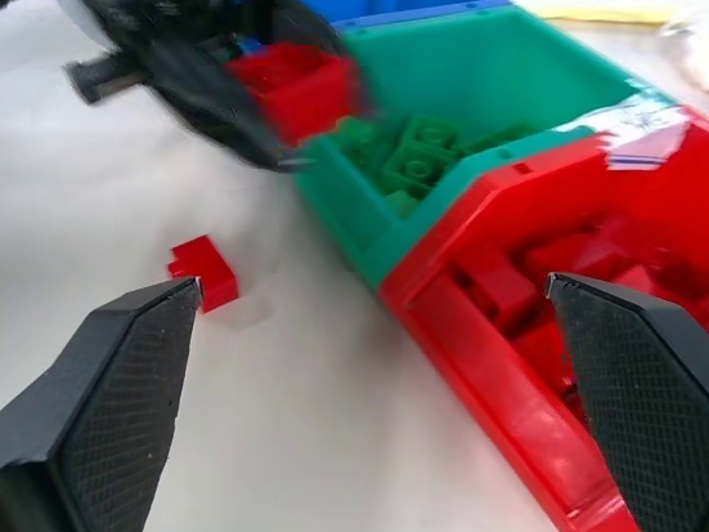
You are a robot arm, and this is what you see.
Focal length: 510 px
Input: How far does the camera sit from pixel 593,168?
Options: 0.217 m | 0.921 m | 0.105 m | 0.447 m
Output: 0.217 m
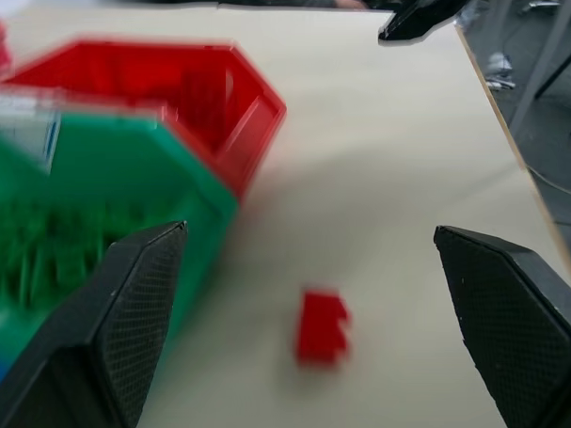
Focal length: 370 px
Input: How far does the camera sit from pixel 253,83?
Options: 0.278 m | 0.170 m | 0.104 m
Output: 0.278 m
